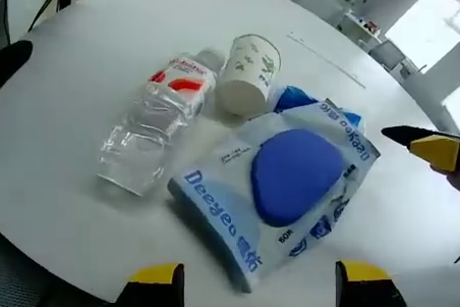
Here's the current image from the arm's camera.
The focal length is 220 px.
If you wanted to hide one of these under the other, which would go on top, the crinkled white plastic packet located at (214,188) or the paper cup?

the crinkled white plastic packet

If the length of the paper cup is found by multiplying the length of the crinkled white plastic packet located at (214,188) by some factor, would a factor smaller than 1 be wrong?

no

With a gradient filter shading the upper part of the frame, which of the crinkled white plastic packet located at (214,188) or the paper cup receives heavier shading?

the paper cup

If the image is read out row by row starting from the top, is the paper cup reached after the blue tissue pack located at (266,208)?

no

